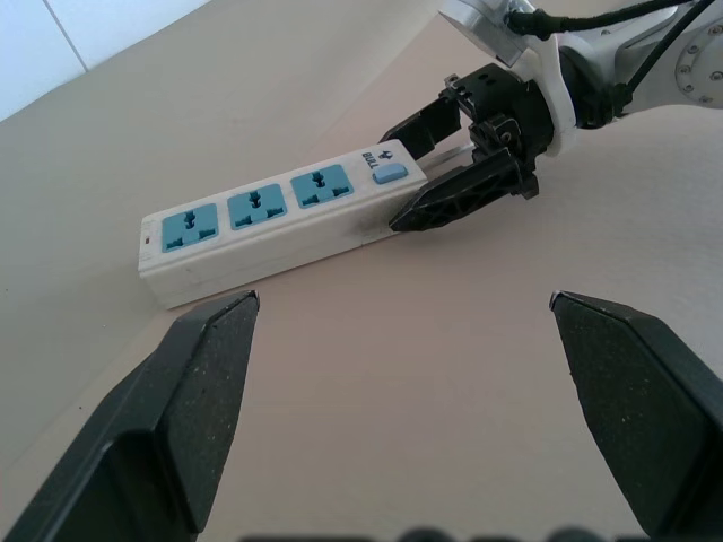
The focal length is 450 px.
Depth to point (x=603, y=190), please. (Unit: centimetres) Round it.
29
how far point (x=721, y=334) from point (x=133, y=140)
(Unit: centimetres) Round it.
46
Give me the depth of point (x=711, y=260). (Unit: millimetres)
238
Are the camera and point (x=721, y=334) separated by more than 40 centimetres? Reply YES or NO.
NO.
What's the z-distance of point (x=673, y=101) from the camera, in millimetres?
244
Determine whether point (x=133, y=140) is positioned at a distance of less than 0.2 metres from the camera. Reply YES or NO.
NO.
